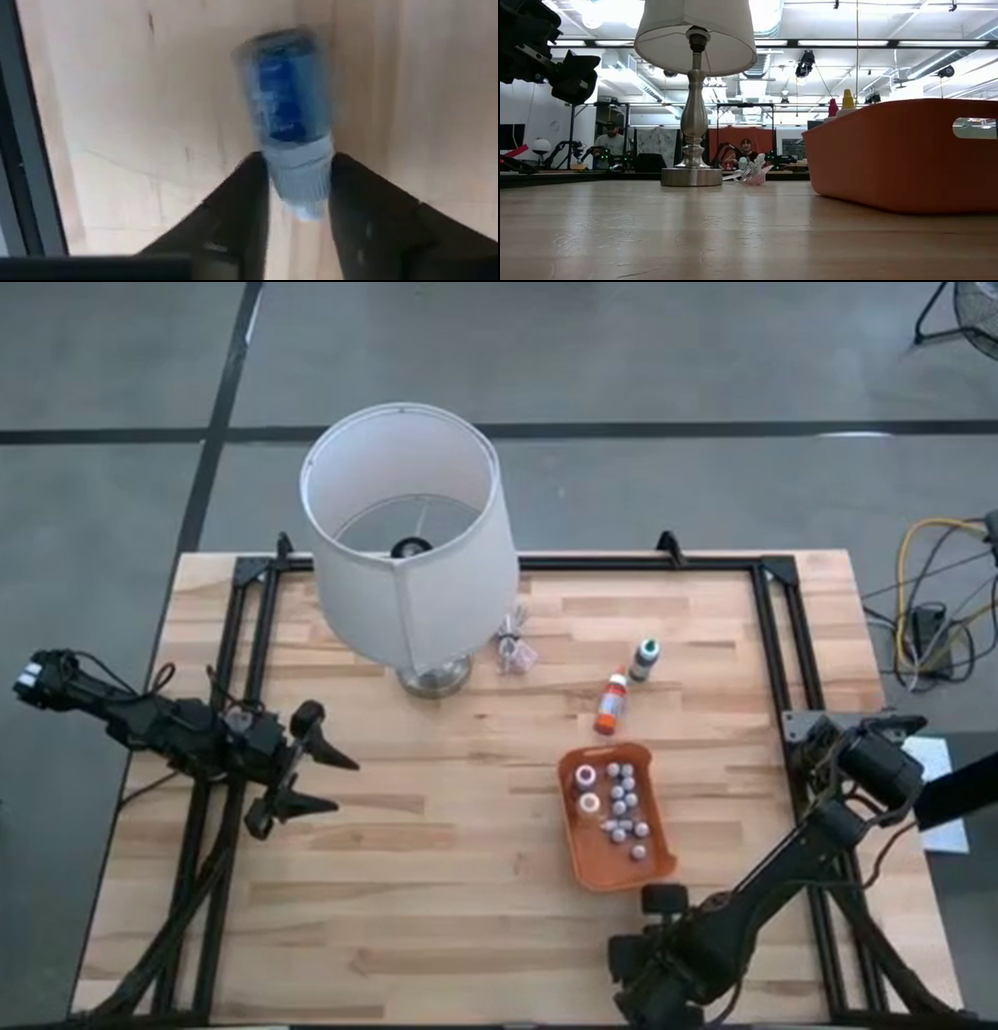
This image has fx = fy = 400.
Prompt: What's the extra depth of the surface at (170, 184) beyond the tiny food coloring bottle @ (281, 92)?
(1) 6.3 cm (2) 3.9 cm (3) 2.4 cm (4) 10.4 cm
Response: (3) 2.4 cm

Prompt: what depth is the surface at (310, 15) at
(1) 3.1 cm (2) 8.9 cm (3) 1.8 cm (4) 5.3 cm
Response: (2) 8.9 cm

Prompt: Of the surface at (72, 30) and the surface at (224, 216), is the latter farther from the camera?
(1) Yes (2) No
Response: (2) No

